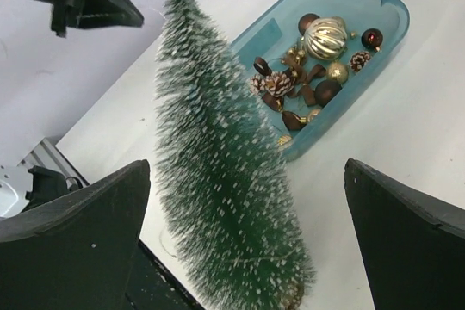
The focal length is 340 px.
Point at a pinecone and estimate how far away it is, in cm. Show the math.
Location: (358, 56)
Opposite edges: (351, 68), (367, 52)
Apparent size = √((367 − 351)² + (68 − 52)²) = 23 px
Actual size ≈ 3.8 cm
Distance from the camera = focal length × actual size ÷ apparent size = 340 × 3.8 ÷ 23 = 56.2 cm
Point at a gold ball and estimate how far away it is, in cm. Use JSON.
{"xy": [337, 71], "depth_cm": 56.8}
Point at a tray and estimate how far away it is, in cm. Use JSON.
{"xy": [366, 9], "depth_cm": 59.3}
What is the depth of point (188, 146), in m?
0.218
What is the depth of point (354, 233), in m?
0.454
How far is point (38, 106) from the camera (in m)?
0.780
